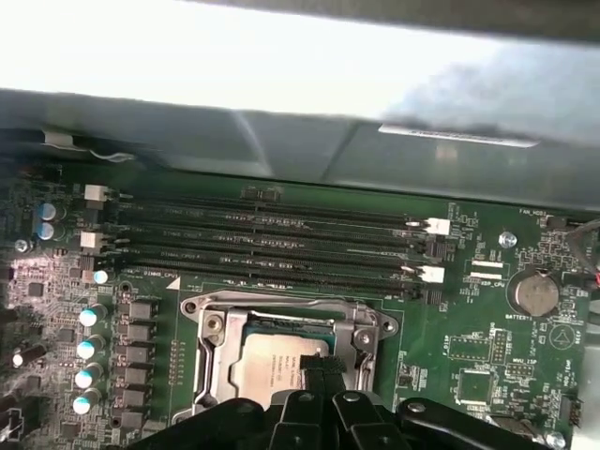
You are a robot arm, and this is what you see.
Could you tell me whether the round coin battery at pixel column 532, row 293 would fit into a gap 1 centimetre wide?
no
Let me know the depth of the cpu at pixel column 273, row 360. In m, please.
around 0.171 metres
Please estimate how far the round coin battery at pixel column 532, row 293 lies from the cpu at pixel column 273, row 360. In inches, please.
around 4.9 inches
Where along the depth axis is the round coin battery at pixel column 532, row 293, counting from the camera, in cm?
around 17.2 centimetres
